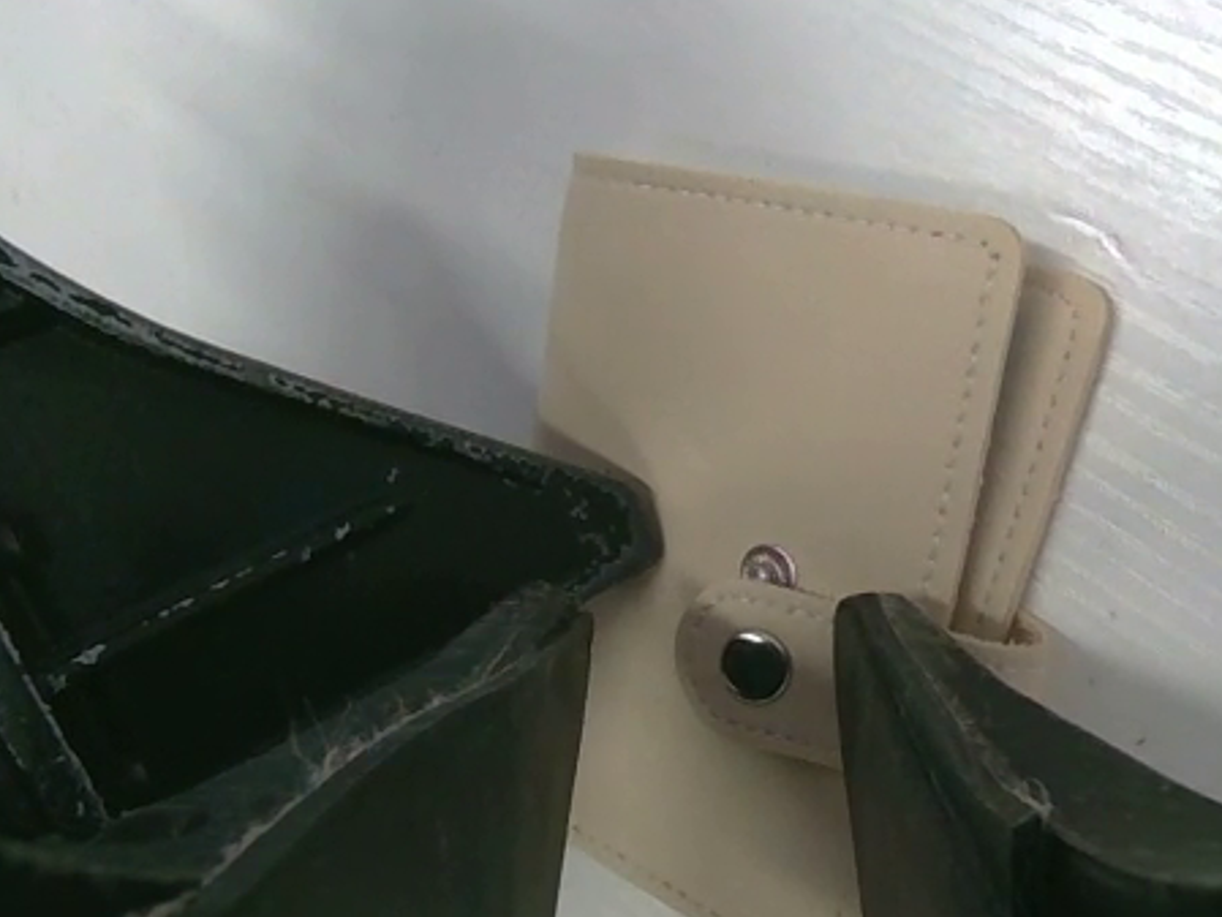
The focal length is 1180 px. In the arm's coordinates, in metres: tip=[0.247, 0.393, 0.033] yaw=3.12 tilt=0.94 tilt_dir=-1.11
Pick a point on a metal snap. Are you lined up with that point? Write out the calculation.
Metal snap: at (757, 665)
Where the gripper would land if lowered vertically: (782, 599)
Offset right in the image ≈ -0.003 m
Offset up in the image ≈ -0.010 m
Image right, in the arm's axes = (cos(yaw), sin(yaw)) = (cos(3.12), sin(3.12)) = (-1.000, 0.022)
Image up, in the arm's axes = (-sin(yaw), cos(yaw)) = (-0.022, -1.000)
Move = offset right * image right + offset up * image up = -0.003 * (-1.000, 0.022) + (-0.010) * (-0.022, -1.000) = (0.003, 0.010) m
New position = tip + move = (0.247, 0.393) + (0.003, 0.010) = (0.250, 0.403) m
Length of the move = sqrt(0.003^2 + 0.010^2) = 0.010 m
Lined up (within 0.02 m)? 0.010 < 0.02, so yes
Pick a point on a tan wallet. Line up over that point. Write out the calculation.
Tan wallet: at (820, 357)
Where the gripper would land if lowered vertically: (782, 599)
Offset right in the image ≈ 0.003 m
Offset up in the image ≈ 0.033 m
Image right, in the arm's axes = (cos(yaw), sin(yaw)) = (cos(3.12), sin(3.12)) = (-1.000, 0.022)
Image up, in the arm's axes = (-sin(yaw), cos(yaw)) = (-0.022, -1.000)
Move = offset right * image right + offset up * image up = 0.003 * (-1.000, 0.022) + 0.033 * (-0.022, -1.000) = (-0.004, -0.033) m
New position = tip + move = (0.247, 0.393) + (-0.004, -0.033) = (0.243, 0.360) m
Length of the move = sqrt((-0.004)^2 + (-0.033)^2) = 0.033 m
Lined up before the move (within 0.02 m)? 0.033 >= 0.02, so no
